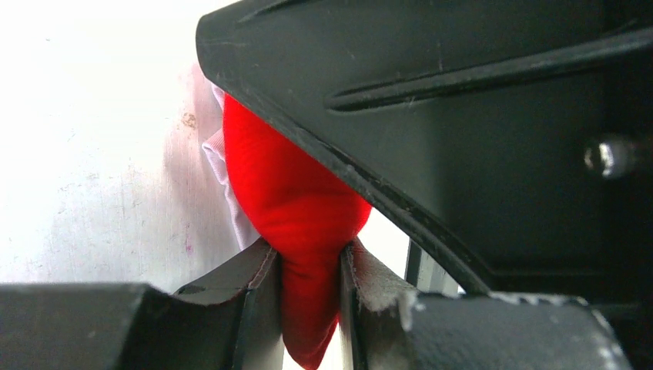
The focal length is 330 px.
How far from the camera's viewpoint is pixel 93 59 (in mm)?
85

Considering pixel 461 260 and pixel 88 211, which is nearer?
pixel 461 260

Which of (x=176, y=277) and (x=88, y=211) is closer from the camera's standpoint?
(x=88, y=211)

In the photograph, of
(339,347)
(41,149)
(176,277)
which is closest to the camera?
(41,149)

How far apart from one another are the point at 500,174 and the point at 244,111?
0.066 meters

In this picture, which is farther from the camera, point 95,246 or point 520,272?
point 95,246

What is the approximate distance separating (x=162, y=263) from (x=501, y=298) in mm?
107

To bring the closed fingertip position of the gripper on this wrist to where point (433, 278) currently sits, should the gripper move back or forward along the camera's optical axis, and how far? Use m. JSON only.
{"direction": "forward", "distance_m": 0.192}

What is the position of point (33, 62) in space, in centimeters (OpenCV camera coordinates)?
(-6.8, -2.9, 7.6)

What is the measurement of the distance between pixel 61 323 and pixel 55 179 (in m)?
0.070

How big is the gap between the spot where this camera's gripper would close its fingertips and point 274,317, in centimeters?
5.4

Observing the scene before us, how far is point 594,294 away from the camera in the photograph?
2.09 inches

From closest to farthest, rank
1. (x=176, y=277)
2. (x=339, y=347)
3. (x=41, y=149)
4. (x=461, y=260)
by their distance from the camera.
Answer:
(x=461, y=260) → (x=41, y=149) → (x=176, y=277) → (x=339, y=347)

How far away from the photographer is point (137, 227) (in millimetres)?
102

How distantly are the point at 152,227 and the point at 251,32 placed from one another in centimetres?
7.0

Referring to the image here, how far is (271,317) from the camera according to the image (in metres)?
0.095

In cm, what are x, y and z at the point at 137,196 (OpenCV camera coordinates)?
(-5.7, 0.2, 10.0)

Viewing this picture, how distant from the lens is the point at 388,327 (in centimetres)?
4.1

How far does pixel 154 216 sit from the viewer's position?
106mm

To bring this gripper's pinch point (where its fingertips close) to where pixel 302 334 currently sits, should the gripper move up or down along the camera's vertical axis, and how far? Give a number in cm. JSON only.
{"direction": "down", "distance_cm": 3.4}

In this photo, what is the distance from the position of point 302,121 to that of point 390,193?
0.024m

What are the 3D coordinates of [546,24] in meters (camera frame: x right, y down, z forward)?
(0.035, -0.026, 0.051)

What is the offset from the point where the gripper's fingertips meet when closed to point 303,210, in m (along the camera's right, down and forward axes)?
(-0.001, -0.010, -0.049)

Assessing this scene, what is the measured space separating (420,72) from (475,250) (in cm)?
3.5

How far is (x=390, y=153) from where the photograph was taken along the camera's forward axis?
0.066m

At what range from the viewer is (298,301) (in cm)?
11.2

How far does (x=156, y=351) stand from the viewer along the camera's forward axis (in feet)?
0.128
